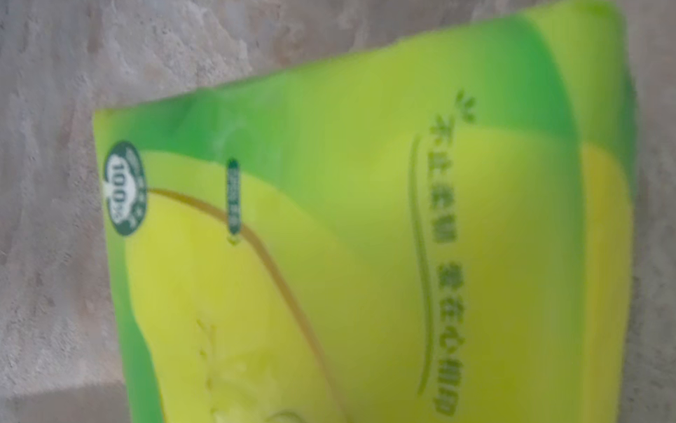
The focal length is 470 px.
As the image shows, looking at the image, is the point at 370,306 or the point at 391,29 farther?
the point at 391,29

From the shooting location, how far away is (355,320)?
2.78 inches

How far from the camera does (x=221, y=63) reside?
0.588 ft

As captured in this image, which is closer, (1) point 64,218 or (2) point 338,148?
(2) point 338,148

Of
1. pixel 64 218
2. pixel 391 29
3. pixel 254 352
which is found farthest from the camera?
pixel 64 218

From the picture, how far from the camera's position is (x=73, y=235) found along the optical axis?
24.3 cm

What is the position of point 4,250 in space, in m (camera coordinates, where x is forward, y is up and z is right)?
(0.286, -0.023, -0.173)

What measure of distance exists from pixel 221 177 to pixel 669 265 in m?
0.09

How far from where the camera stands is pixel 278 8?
16.3cm

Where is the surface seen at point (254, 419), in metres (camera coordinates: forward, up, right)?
(0.082, -0.035, -0.014)

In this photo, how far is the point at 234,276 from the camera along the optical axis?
8.6cm

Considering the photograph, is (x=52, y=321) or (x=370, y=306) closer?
(x=370, y=306)

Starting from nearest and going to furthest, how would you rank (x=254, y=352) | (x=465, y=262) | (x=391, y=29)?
1. (x=465, y=262)
2. (x=254, y=352)
3. (x=391, y=29)

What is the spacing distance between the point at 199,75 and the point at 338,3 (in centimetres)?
6.1

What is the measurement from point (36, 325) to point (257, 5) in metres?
0.21

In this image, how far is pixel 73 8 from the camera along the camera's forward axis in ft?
0.75

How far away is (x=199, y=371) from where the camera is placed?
0.303ft

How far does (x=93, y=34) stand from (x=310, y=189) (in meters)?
0.18

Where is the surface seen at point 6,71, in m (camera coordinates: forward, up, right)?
(0.267, 0.057, -0.151)

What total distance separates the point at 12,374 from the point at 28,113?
140 mm

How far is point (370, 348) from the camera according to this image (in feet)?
0.23

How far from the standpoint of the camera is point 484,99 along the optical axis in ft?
0.20

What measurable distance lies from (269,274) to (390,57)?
3.7cm
